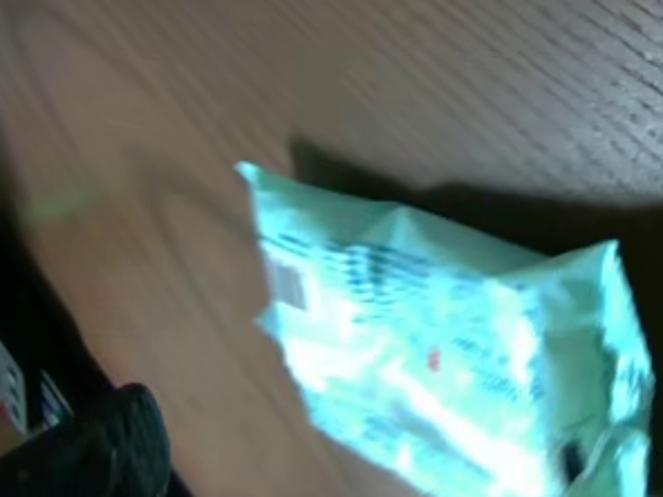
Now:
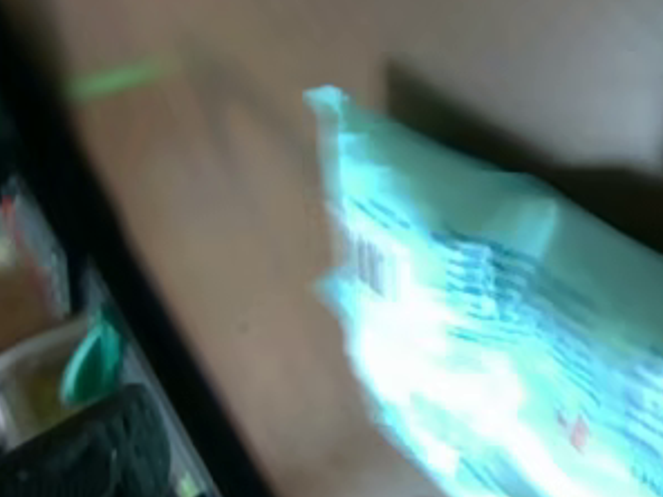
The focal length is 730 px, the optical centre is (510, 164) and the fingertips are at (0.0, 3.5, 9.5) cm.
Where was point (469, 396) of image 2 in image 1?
[368, 366]
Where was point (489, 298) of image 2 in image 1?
[369, 283]
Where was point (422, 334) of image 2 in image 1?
[331, 329]
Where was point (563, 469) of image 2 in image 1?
[431, 391]
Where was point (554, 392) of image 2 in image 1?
[419, 338]
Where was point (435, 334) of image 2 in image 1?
[340, 326]
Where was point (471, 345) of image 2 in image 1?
[363, 326]
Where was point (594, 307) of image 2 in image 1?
[430, 263]
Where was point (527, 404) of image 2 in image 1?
[406, 356]
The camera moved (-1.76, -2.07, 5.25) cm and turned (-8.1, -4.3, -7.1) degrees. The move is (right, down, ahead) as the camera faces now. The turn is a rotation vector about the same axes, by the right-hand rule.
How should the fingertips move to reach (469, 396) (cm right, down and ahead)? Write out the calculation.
In image 1: (368, 366)
Lens distortion: small
Corrected for the turn = (368, 366) rotated by (8.1, 4.3, 7.1) degrees = (410, 242)
Parallax in y = 242 - 396 = -154 px
Pixels from centre = 242 - 164 = 78 px
Depth = (focal length × move down - pixels from centre × move ahead) / parallax = (730 × (-2.07) - 78 × 5.25) / (-154) = (-1511.1 - 409.5) / (-154) = -1920.6 / (-154) = 12.5 cm
Right of the camera = (x - centre x) × depth / focal length = (469 - 510) × 12.5 / 730 = -0.7 cm
Down from the camera = (y - centre y) × depth / focal length = (396 - 164) × 12.5 / 730 = 4.0 cm
From the fingertips = (right, down, depth) - fingertips = (-0.7, 4.0, 12.5) - (0.0, 3.5, 9.5) = (-0.7, 0.5, 3.0) cm
Between the fingers? no
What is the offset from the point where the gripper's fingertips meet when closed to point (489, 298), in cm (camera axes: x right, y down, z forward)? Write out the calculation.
In image 1: (369, 283)
Lens distortion: small
Corrected for the turn = (369, 283) rotated by (8.1, 4.3, 7.1) degrees = (419, 164)
Parallax in y = 164 - 298 = -134 px
Pixels from centre = 164 - 164 = 0 px
Depth = (focal length × move down - pixels from centre × move ahead) / parallax = (730 × (-2.07) - 0 × 5.25) / (-134) = (-1511.1 - 0) / (-134) = -1511.1 / (-134) = 11.3 cm
Right of the camera = (x - centre x) × depth / focal length = (489 - 510) × 11.3 / 730 = -0.3 cm
Down from the camera = (y - centre y) × depth / focal length = (298 - 164) × 11.3 / 730 = 2.1 cm
From the fingertips = (right, down, depth) - fingertips = (-0.3, 2.1, 11.3) - (0.0, 3.5, 9.5) = (-0.3, -1.4, 1.8) cm
Between the fingers? no
